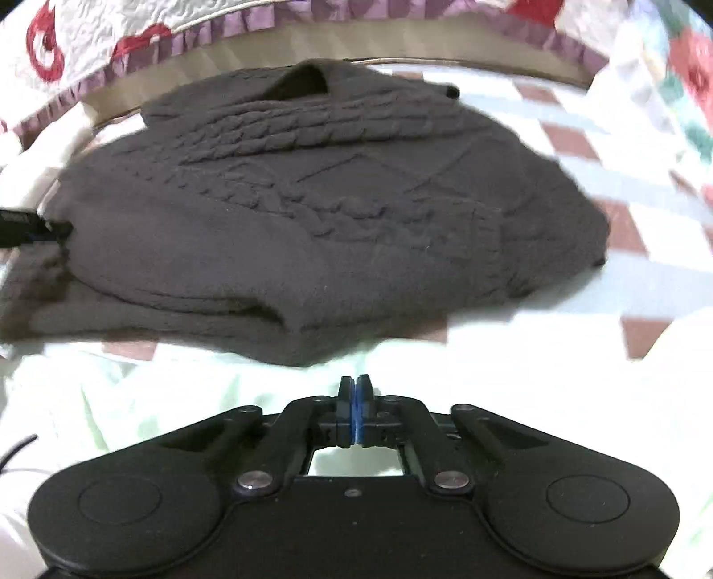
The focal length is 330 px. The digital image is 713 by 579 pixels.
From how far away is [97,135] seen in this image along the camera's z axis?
466 millimetres

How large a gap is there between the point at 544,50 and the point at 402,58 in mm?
237

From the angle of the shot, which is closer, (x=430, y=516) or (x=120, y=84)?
(x=430, y=516)

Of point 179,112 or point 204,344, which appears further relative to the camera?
point 179,112

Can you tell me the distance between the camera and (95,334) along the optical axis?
0.690 ft

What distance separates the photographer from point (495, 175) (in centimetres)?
22.5

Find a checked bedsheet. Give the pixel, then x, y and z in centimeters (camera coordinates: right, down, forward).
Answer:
[603,181], at (25.2, -12.1, 24.0)

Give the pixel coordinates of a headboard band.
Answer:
[446, 58]

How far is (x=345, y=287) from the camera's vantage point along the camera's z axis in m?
0.187

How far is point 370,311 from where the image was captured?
0.599 feet

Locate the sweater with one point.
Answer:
[312,232]

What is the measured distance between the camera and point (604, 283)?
0.606 feet

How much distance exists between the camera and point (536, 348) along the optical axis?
169 mm

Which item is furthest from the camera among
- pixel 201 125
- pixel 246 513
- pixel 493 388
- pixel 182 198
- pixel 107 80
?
pixel 107 80

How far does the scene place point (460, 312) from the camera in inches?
7.39

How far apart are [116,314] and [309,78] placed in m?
0.327

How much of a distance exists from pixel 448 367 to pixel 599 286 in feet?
0.431

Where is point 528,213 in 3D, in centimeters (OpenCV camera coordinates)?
(12.5, -6.4, 20.3)

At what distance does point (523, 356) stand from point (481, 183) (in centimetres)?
13.5

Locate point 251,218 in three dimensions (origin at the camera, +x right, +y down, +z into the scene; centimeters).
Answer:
(-7.4, -6.4, 23.3)
